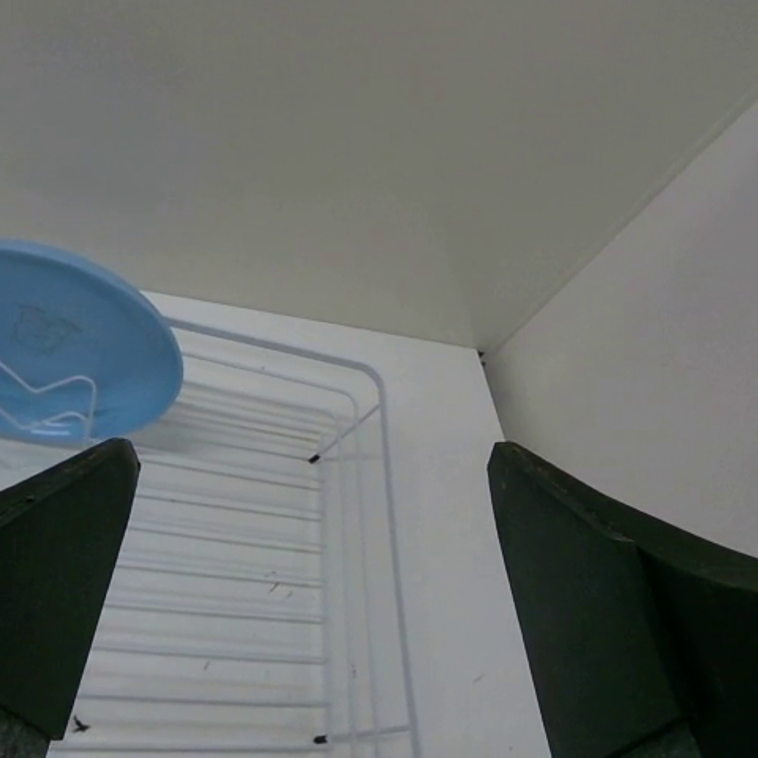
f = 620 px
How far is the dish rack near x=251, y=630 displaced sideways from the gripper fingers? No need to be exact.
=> The left-right offset of the dish rack near x=251, y=630 with respect to the end effector is 6 centimeters to the left.
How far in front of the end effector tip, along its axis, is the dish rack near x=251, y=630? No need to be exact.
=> For the fingertips to be even with the dish rack near x=251, y=630, the arm must advance 7 centimeters.
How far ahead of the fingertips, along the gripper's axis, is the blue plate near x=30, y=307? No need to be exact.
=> Depth-wise, along the approach, the blue plate near x=30, y=307 lies in front of the fingers by 20 centimeters.
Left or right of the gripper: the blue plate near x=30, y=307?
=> Horizontally, the blue plate near x=30, y=307 is offset from the gripper to the left.
